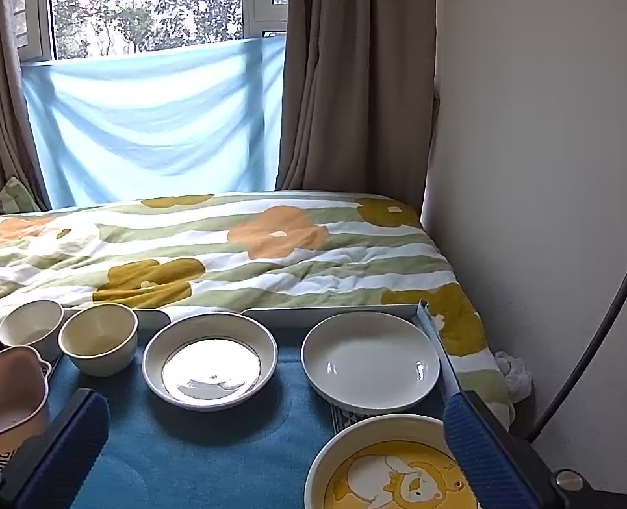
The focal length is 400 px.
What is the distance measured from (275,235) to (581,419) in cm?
91.7

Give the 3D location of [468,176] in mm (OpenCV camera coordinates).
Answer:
(464, -236, 1113)

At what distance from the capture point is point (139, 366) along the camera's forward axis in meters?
0.48

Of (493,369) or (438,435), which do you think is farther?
(493,369)

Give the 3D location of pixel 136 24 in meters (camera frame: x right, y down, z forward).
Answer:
(-0.675, -0.936, 1.291)

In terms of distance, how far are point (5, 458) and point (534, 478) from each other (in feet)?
1.68

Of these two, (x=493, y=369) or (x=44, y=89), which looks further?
(x=44, y=89)

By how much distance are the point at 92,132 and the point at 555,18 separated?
1.63 m

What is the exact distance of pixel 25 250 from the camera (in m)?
1.01

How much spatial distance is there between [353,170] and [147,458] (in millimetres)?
1281

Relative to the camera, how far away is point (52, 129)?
4.531 feet

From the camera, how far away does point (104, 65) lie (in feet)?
4.31

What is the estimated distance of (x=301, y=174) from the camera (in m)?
1.47

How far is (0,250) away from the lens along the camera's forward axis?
0.98 m

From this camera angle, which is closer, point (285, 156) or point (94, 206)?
point (94, 206)

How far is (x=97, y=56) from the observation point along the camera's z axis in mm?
1315

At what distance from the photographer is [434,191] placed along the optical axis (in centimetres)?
138.6

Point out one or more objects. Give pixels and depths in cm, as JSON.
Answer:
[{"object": "blue table", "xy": [194, 493], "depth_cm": 33.0}]
